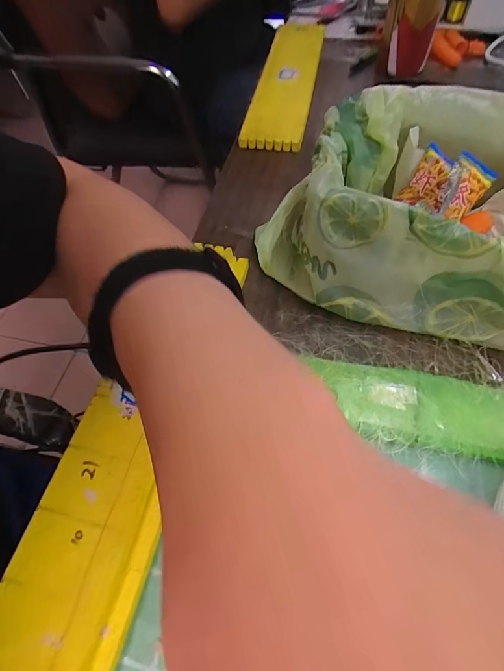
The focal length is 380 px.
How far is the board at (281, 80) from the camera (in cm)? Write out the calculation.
Opposite edges: (296, 23), (268, 150)
Actual size: about 20.1 cm
Size in pixels = sqrt((296 - 268)^2 + (150 - 23)^2) = 130 px
Depth = focal length * actual size / size in pixels = 380 * 20.1 / 130 = 58.8 cm
